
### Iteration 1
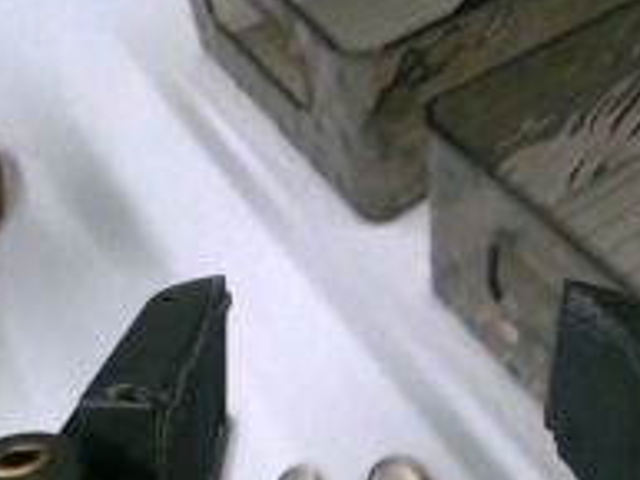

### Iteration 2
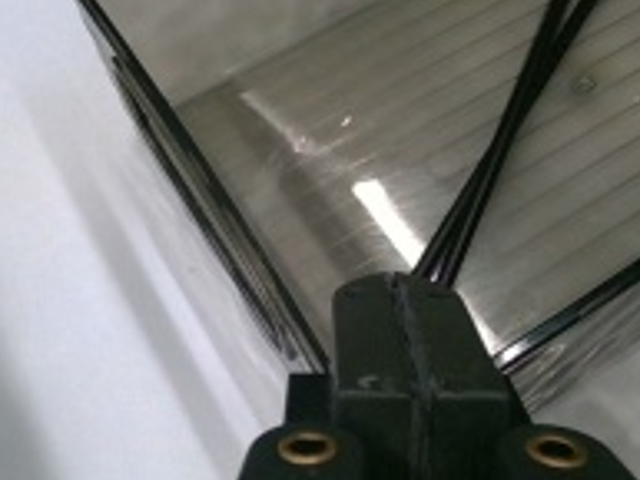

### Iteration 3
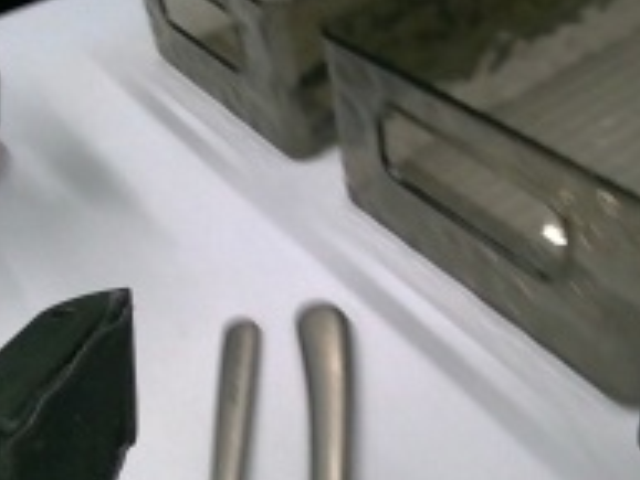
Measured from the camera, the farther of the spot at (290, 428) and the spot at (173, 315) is the spot at (173, 315).
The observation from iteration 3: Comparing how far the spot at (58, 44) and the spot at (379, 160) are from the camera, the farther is the spot at (58, 44).
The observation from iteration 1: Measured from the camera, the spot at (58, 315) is 26.4 centimeters away.
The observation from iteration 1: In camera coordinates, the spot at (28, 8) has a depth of 40.6 centimeters.
